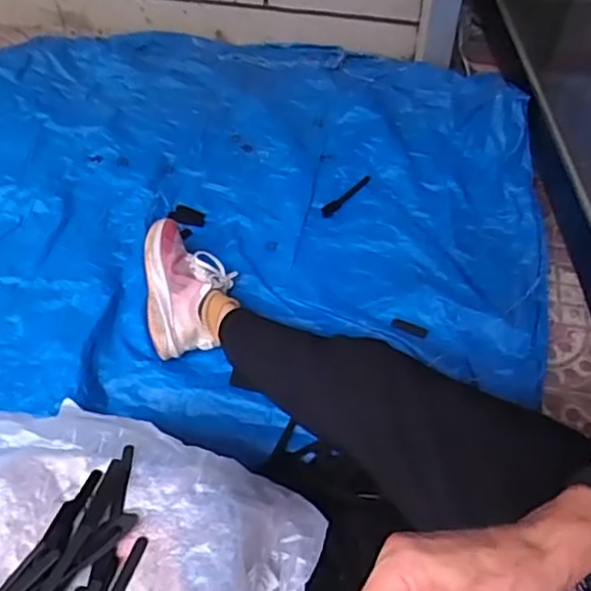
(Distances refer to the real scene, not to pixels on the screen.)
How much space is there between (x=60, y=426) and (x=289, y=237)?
577 mm

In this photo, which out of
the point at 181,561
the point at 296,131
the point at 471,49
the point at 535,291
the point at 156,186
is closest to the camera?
the point at 181,561

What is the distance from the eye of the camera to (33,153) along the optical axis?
1236mm

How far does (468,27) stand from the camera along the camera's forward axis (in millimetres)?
1539

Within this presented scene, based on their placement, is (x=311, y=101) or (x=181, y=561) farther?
(x=311, y=101)

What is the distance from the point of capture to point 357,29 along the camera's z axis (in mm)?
1426

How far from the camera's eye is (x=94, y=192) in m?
1.185

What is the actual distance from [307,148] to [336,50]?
35.3 cm

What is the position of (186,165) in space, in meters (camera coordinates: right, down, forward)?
(-0.220, -0.265, 1.235)

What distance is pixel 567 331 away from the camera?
1.003 m

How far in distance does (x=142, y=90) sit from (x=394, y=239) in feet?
2.176

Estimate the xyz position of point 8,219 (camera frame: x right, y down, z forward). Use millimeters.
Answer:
(-530, -142, 1147)

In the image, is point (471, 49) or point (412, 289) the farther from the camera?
point (471, 49)

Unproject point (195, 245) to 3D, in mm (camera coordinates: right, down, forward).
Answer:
(-179, -90, 1105)

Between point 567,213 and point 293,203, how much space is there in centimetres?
55.1

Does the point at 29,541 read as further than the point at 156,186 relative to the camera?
No

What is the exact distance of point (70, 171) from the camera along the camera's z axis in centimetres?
120.9

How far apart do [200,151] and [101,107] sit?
0.850 ft

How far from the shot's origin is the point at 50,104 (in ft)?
4.303

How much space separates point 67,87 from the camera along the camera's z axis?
1.340m

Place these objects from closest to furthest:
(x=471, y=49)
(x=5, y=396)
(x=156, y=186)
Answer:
(x=5, y=396), (x=156, y=186), (x=471, y=49)

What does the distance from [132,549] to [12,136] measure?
96.7 cm

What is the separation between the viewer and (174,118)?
1.293m
